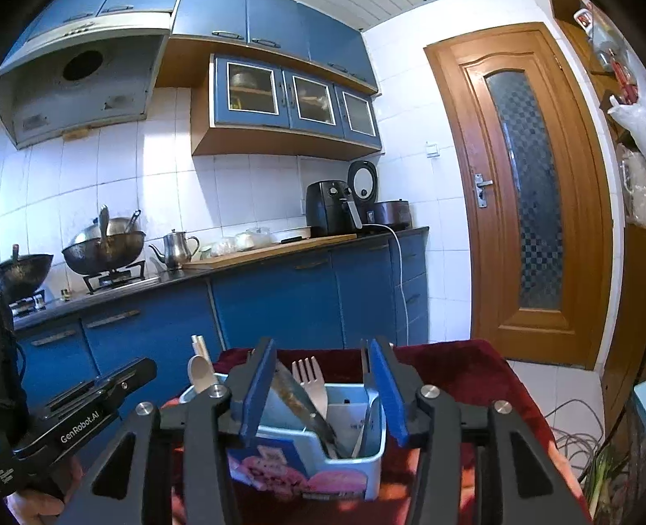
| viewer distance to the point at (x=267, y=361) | 10.0 centimeters. |
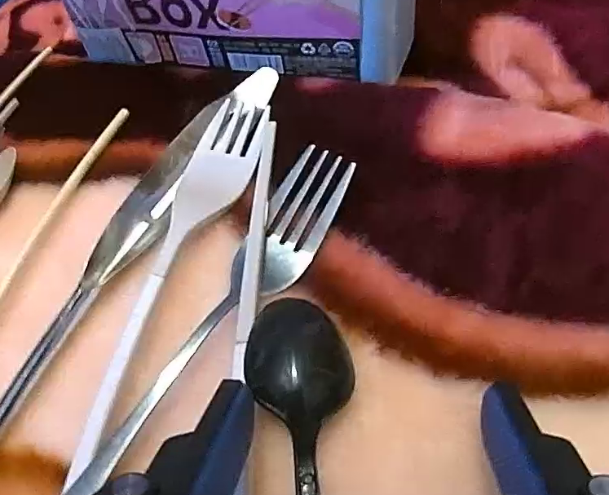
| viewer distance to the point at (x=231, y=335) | 14.8 centimeters. |
